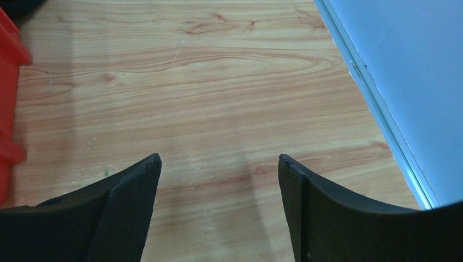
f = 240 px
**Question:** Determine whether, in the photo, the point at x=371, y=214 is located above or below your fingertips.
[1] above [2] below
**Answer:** 2

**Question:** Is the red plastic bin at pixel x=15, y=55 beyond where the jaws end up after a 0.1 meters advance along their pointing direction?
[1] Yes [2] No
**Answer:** 2

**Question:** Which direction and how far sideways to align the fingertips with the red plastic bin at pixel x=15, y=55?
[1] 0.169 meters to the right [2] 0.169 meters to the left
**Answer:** 2

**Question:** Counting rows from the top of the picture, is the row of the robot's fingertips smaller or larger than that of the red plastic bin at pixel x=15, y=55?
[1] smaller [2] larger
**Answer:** 2

